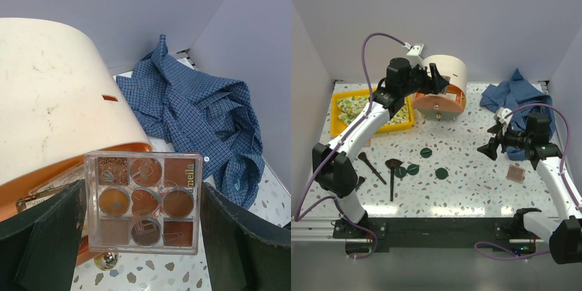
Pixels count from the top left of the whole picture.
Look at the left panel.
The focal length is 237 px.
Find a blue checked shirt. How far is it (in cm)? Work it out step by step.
Pixel: (201, 115)
Edges: (137, 62), (264, 163)
Size in pixels = √((264 - 137)² + (163 - 62)²) = 162 px
Real size ≈ 41.5 cm
Depth = focal length · real size / size in pixels = 237 · 41.5 / 162 = 60.7 cm
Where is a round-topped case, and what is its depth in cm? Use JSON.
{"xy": [31, 103], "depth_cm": 20.1}
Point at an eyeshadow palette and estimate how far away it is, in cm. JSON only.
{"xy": [143, 202], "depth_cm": 13.8}
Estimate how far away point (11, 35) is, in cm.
22.2
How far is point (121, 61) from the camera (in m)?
0.604
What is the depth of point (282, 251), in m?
0.048
